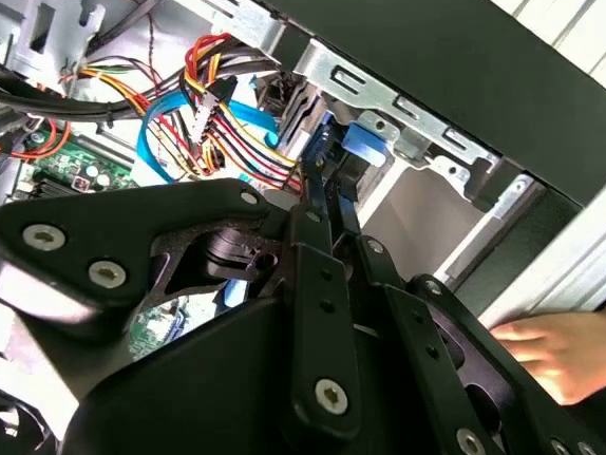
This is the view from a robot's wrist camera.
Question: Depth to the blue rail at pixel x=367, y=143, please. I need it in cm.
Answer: 16.2 cm

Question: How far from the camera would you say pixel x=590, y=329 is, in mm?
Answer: 406 mm

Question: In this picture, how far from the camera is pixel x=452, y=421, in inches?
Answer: 2.7 in

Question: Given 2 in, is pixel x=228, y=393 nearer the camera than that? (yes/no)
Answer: No

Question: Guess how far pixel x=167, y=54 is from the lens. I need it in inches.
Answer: 11.3 in

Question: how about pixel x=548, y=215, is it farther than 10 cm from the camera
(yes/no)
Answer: Yes

